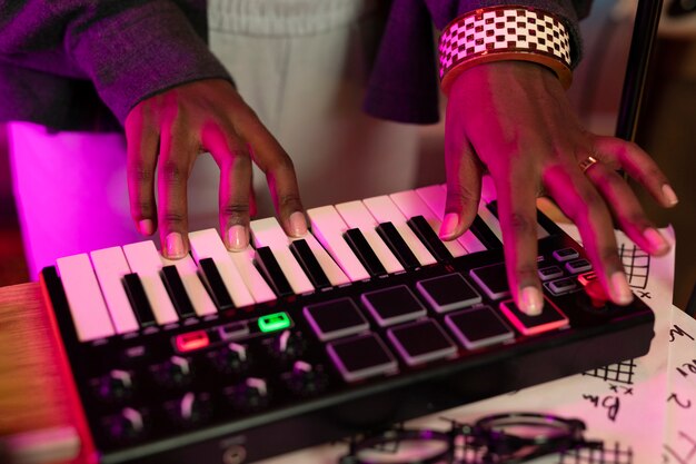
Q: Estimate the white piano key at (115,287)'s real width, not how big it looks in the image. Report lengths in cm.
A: 1.9 cm.
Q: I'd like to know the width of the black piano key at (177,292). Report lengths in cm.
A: 1.0 cm.
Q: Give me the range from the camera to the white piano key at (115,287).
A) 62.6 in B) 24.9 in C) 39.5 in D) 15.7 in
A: B) 24.9 in
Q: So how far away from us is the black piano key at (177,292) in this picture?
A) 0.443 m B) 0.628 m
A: B) 0.628 m
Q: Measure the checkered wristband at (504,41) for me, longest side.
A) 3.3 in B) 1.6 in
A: A) 3.3 in
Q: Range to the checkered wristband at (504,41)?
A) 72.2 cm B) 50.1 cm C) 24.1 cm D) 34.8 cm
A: A) 72.2 cm
